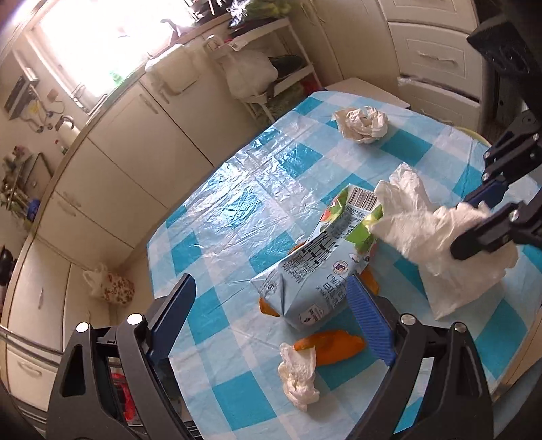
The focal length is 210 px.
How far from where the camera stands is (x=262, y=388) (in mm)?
148

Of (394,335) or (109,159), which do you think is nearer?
(394,335)

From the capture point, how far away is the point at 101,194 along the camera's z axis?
33.33 inches

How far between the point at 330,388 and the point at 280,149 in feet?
1.081

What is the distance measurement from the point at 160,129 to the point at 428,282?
1.103 metres

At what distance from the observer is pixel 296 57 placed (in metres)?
0.795

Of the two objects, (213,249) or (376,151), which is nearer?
(376,151)

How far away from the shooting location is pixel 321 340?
137 millimetres

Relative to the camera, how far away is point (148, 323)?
67 mm

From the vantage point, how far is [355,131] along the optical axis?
0.240m

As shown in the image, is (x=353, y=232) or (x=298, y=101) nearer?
(x=353, y=232)

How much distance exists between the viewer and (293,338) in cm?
16.8

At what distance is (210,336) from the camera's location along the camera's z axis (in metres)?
0.203

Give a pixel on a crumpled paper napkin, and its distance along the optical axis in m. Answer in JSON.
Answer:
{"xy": [300, 376], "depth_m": 0.127}

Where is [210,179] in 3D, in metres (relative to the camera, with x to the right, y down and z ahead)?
(-0.111, -0.076, 0.376)

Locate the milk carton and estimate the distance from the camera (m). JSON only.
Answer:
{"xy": [322, 267], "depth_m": 0.143}

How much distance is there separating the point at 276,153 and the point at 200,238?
17.9 cm

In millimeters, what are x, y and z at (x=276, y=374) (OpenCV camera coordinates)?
(7, 141, 152)

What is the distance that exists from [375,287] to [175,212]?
358mm

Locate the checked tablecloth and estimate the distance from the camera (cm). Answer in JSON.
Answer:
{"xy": [237, 203], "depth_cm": 30.5}
